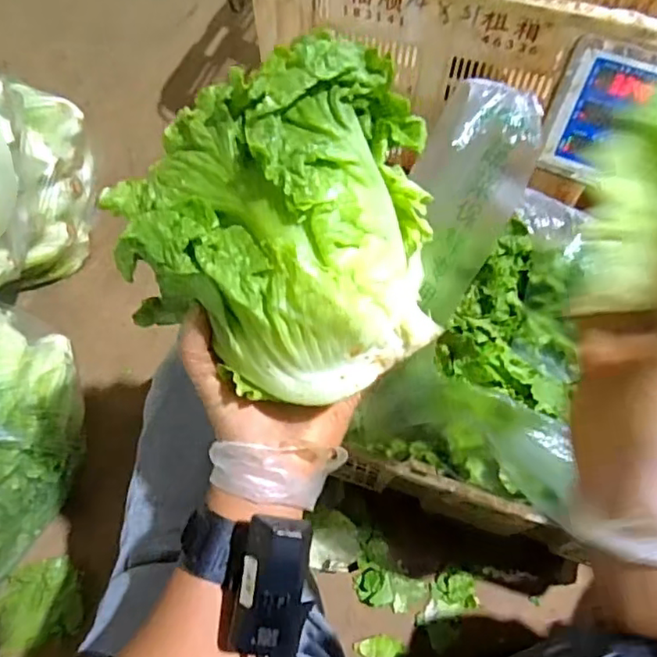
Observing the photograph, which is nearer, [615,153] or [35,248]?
[615,153]

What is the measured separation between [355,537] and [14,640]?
45.2cm

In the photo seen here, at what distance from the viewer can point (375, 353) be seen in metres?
0.32

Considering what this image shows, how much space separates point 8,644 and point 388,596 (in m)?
0.48

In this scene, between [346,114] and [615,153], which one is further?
[346,114]

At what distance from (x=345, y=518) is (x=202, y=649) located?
1.620 ft

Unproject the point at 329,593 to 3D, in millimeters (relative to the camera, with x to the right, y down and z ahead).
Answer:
(1, 356, 786)

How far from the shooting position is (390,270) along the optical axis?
31.6cm

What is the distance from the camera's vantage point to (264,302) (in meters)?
0.29

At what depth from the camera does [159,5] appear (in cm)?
141.8

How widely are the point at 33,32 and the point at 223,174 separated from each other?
1293 mm

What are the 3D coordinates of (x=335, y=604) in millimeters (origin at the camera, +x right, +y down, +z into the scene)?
(9, 367, 778)

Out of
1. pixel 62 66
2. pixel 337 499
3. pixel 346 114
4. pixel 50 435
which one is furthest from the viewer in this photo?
pixel 62 66

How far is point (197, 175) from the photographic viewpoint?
32.0 cm

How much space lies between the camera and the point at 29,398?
720 mm

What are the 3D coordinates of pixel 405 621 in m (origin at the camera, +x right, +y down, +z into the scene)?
(0.097, 0.373, 0.746)

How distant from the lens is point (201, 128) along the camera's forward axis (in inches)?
12.87

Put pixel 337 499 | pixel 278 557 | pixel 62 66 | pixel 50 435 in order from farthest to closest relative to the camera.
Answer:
1. pixel 62 66
2. pixel 337 499
3. pixel 50 435
4. pixel 278 557

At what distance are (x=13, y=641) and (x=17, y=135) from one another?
0.63 meters

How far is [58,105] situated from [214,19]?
54.3 cm

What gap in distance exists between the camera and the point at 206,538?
33.3cm

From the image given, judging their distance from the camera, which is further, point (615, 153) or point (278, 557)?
point (278, 557)

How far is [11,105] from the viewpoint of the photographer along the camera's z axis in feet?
2.55
